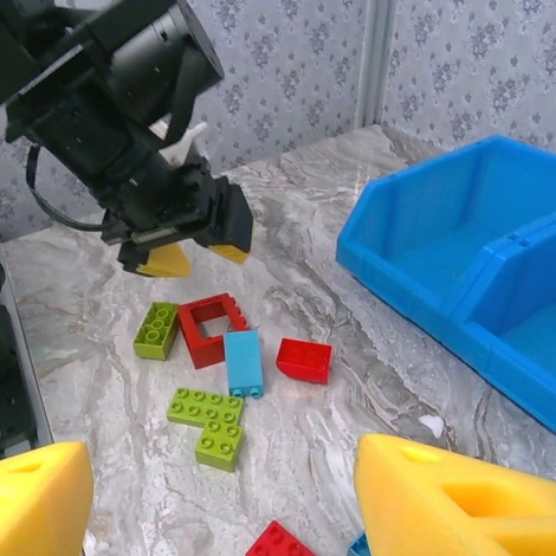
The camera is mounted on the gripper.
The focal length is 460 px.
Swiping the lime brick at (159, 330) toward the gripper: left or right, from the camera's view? Right
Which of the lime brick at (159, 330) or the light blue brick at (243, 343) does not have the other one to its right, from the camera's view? The light blue brick
